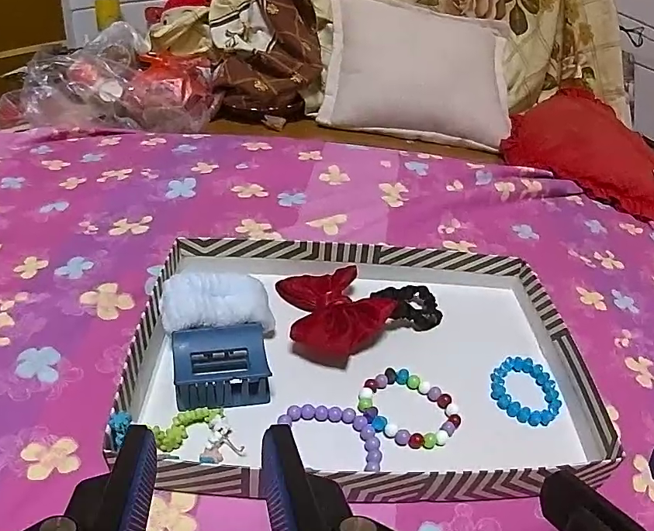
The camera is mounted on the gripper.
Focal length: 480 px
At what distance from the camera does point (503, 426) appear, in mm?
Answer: I'd say 316 millimetres.
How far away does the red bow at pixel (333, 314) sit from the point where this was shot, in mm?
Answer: Looks like 371 millimetres.
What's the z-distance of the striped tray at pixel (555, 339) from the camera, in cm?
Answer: The depth is 36.9 centimetres.
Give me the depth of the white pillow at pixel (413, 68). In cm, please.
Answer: 92.8 centimetres or so.
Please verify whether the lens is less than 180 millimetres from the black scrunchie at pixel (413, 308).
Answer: No.
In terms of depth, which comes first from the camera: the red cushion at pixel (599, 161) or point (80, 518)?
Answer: Point (80, 518), I think.
